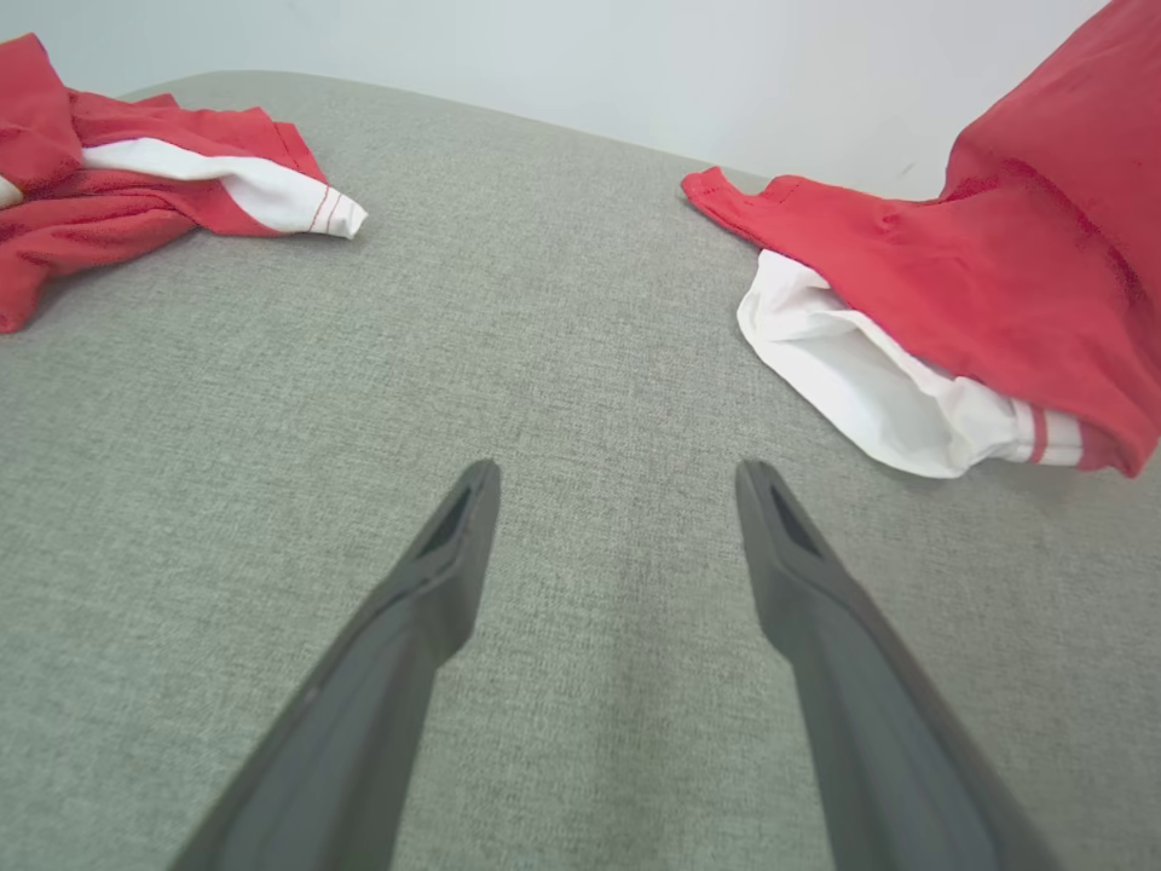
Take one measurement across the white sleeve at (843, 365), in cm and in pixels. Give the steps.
Physical size: about 11.3 cm
Opposite edges: (740, 301), (993, 458)
Size in the image = sqrt((993 - 740)^2 + (458 - 301)^2) = 298 px
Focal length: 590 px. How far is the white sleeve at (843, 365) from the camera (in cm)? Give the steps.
Distance = focal length * physical size / size in the image = 590 * 11.3 / 298 = 22.4 cm
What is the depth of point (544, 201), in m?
0.296
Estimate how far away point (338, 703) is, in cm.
6.5
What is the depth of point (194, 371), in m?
0.184
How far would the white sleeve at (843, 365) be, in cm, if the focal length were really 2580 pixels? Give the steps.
Distance = focal length * physical size / size in the image = 2580 * 11.3 / 298 = 97.8 cm
